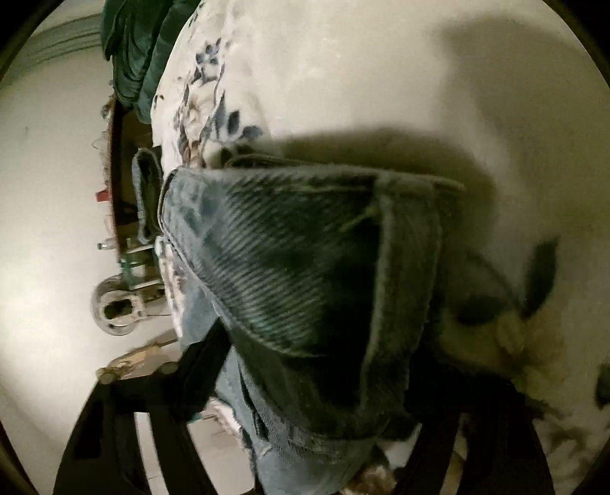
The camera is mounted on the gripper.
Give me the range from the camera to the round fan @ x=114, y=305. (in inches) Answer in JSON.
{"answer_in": 53.5}
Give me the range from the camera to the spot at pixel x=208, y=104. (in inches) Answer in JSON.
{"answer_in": 5.2}
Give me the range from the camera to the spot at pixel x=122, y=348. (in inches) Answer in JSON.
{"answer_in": 56.6}
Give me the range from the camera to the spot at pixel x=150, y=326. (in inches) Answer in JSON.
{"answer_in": 62.9}
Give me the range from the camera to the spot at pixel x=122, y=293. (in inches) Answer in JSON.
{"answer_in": 53.1}
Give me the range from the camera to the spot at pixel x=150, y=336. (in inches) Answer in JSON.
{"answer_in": 63.7}
